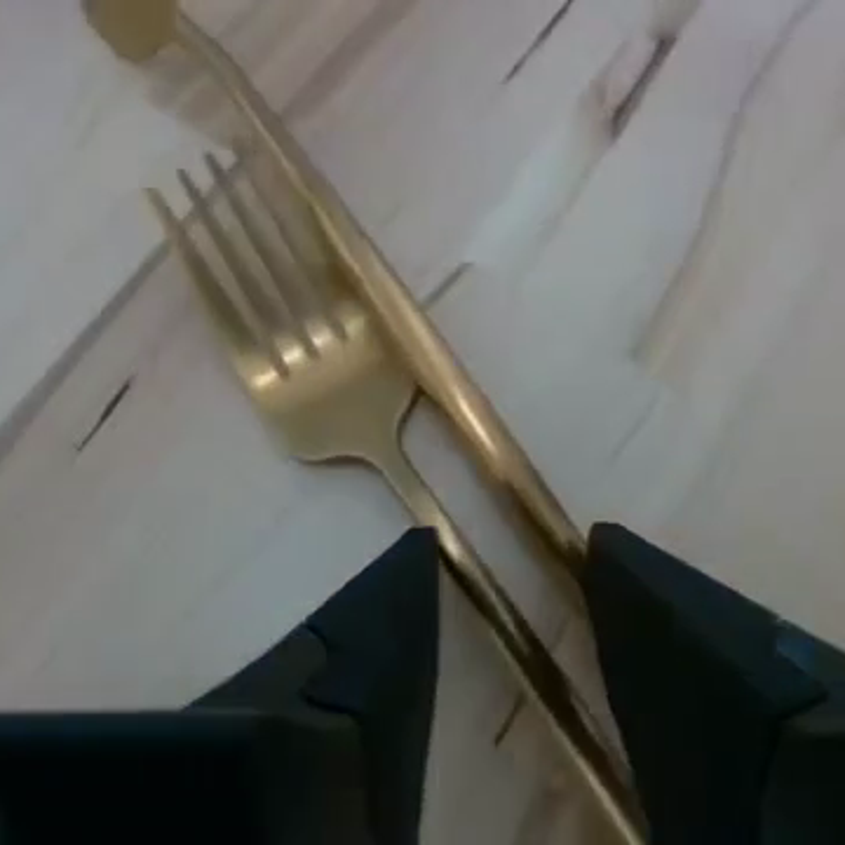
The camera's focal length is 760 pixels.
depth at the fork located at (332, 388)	4 inches
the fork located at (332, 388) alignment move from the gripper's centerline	1 inch left; 1 inch up
